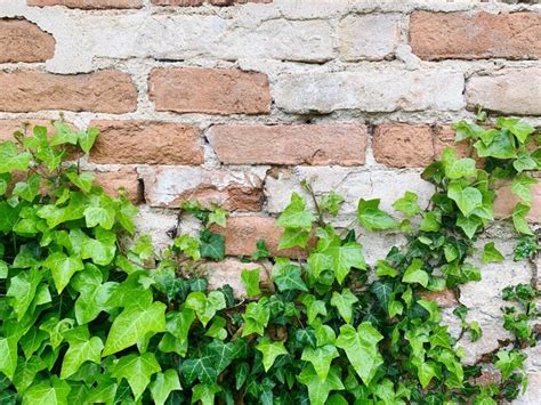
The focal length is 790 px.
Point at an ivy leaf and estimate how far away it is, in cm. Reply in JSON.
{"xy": [362, 349], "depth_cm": 106.5}
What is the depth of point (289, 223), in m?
1.07
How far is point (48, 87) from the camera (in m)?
1.11
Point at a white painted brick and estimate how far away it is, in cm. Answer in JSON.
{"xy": [370, 90], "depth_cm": 109.1}
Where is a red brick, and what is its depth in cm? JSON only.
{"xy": [290, 144], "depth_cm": 110.2}
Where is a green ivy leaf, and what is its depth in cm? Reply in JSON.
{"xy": [135, 325], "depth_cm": 105.5}
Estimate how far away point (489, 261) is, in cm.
110.2
